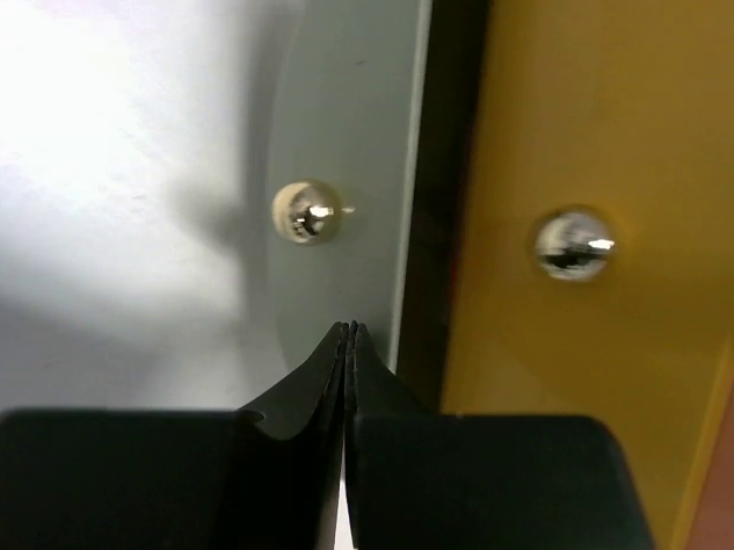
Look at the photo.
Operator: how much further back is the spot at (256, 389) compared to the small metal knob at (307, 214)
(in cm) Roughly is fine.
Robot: 8 cm
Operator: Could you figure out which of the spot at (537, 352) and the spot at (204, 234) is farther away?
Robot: the spot at (204, 234)
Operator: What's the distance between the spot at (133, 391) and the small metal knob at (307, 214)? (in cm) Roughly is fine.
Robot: 11 cm
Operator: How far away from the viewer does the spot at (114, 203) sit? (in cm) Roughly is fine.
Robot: 17 cm
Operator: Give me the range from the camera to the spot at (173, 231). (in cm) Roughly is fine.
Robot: 18 cm
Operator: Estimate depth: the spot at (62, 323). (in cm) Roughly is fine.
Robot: 16 cm
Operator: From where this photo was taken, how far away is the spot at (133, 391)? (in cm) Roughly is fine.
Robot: 18 cm
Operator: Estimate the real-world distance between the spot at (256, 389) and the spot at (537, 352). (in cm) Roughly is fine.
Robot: 14 cm
